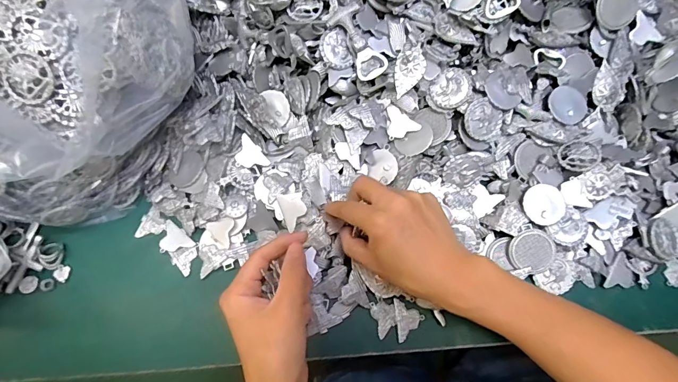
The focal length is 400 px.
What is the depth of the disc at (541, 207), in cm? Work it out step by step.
Edge pixels: (522, 204), (566, 204)
Real span ≈ 4.1 cm
Apparent span = 566 − 522 = 44 px
Depth = focal length × real span / apparent span = 400 × 4.1 / 44 = 37.3 cm
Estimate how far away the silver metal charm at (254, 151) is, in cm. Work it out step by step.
Edge pixels: (241, 137), (270, 165)
Real span ≈ 3.7 cm
Apparent span = √((270 − 241)² + (165 − 137)²) = 40 px
Depth = focal length × real span / apparent span = 400 × 3.7 / 40 = 37.0 cm
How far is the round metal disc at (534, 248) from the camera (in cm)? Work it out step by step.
Edge pixels: (507, 251), (556, 251)
Real span ≈ 4.5 cm
Apparent span = 556 − 507 = 49 px
Depth = focal length × real span / apparent span = 400 × 4.5 / 49 = 36.7 cm
